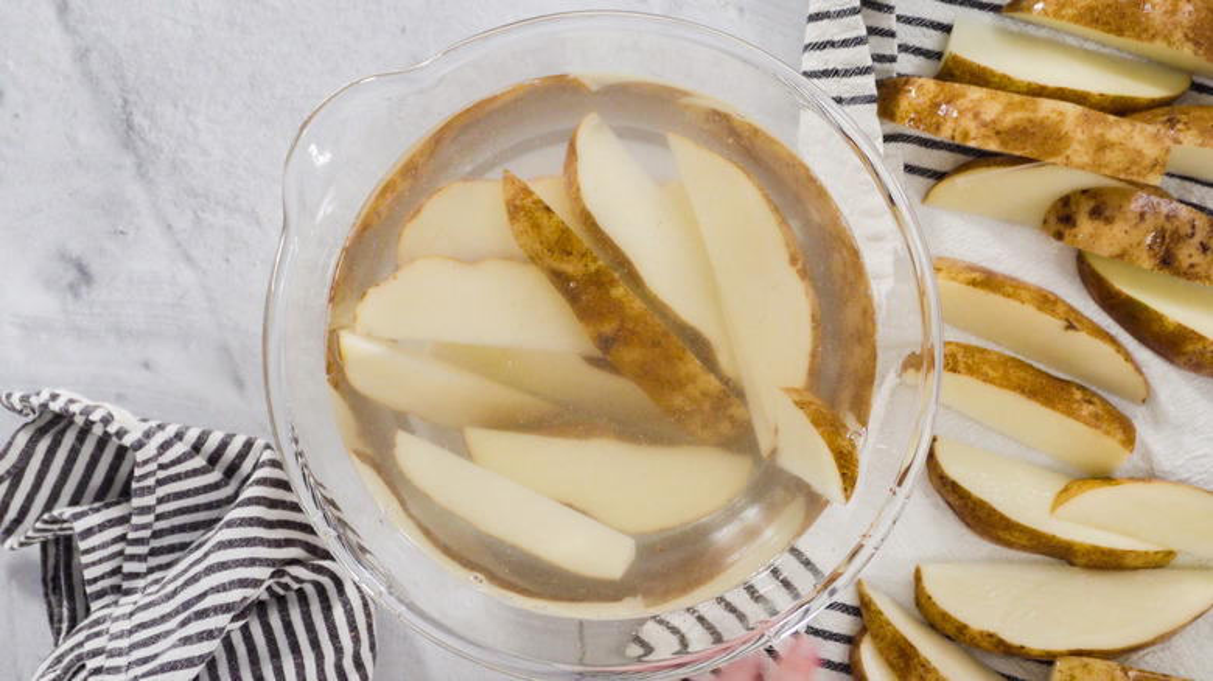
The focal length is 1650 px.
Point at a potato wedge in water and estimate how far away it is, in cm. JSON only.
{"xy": [625, 322], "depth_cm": 54.4}
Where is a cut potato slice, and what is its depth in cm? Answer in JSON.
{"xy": [751, 280], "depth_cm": 56.2}
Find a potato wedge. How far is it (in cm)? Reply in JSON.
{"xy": [1028, 126], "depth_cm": 59.1}
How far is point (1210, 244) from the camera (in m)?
0.595
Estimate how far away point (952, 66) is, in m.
0.607
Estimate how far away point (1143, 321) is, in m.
0.607
